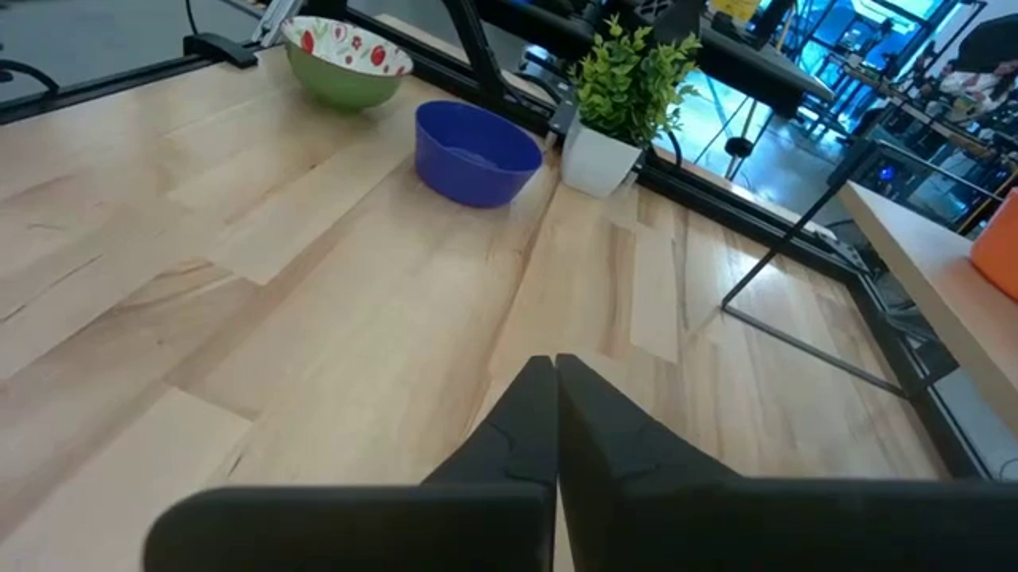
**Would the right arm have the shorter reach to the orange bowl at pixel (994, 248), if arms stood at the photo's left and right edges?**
yes

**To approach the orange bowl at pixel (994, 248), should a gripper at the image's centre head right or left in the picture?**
right

